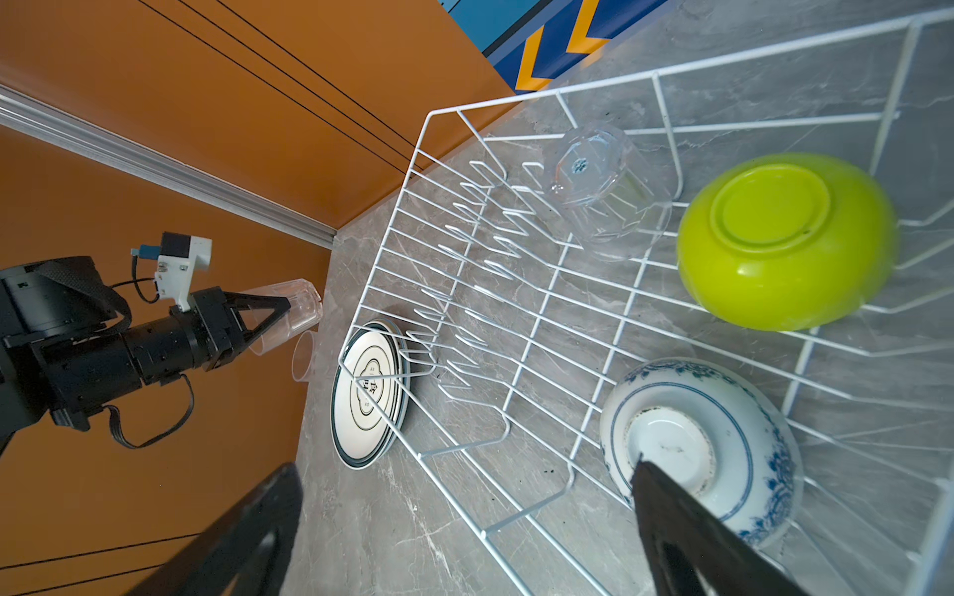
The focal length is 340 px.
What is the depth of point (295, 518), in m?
0.093
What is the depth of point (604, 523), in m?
0.283
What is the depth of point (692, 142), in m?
0.313
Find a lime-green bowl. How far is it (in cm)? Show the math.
Position in the image: (773, 242)
Endpoints: (783, 154), (792, 331)
Size in the image = sqrt((792 - 783)**2 + (331 - 154)**2) = 177 px
True size ~ 10.0 cm
Distance = focal length * true size / size in the image = 340 * 10.0 / 177 = 19.2 cm
